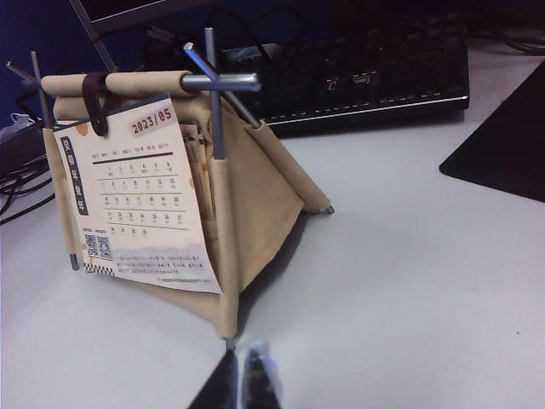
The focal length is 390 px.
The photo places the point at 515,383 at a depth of 18.4 cm.
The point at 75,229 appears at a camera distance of 31.6 cm.
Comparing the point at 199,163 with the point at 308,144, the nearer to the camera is the point at 199,163.
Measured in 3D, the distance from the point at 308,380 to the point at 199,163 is 13.4 cm.
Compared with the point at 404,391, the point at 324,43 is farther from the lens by 27.2 cm.
